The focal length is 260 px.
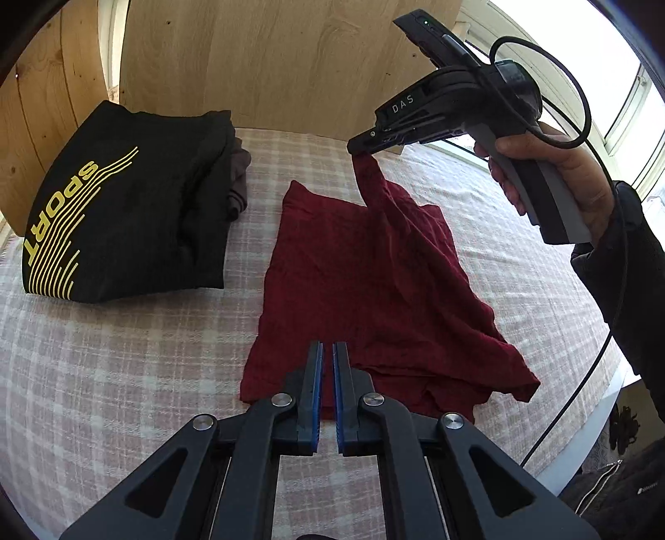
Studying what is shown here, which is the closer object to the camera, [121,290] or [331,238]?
[121,290]

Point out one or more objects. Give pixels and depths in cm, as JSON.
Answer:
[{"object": "checked blanket", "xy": [125, 353], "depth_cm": 14.9}, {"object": "dark red garment", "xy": [366, 283], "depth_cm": 23.9}]

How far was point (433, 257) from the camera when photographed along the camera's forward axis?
0.822 ft

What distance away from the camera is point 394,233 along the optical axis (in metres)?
0.263

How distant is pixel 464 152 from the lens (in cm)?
58.4

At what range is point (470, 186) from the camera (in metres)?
0.490

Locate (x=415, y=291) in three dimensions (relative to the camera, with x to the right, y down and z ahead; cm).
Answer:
(8.5, 0.9, 24.3)

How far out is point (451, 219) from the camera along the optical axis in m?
0.371

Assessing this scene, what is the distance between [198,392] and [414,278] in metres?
0.221

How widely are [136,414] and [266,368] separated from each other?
11.2 centimetres

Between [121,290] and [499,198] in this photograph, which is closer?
[121,290]

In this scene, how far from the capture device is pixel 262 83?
1.065 ft

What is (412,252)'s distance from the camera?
0.851 ft

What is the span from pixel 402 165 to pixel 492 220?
216 millimetres

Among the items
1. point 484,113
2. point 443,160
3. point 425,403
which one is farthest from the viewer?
point 443,160

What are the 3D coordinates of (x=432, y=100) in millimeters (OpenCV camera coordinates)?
(71, -123, 132)

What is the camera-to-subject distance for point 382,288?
0.240m

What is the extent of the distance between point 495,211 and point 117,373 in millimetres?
667
